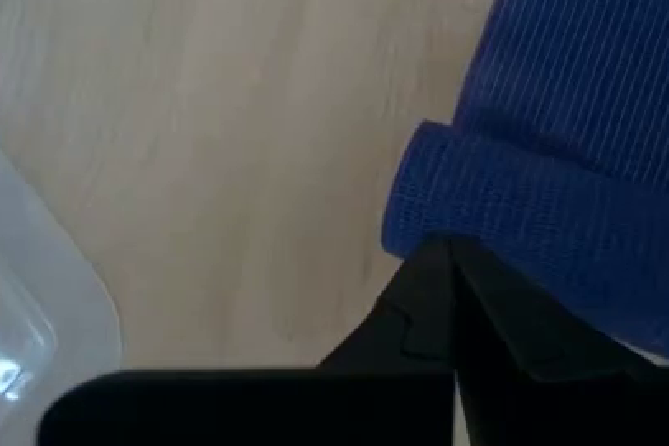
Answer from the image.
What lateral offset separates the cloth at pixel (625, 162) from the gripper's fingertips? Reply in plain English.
Measured sideways from the fingers, the position of the cloth at pixel (625, 162) is 4.9 cm right.
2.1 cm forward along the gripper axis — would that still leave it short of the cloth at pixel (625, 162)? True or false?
true
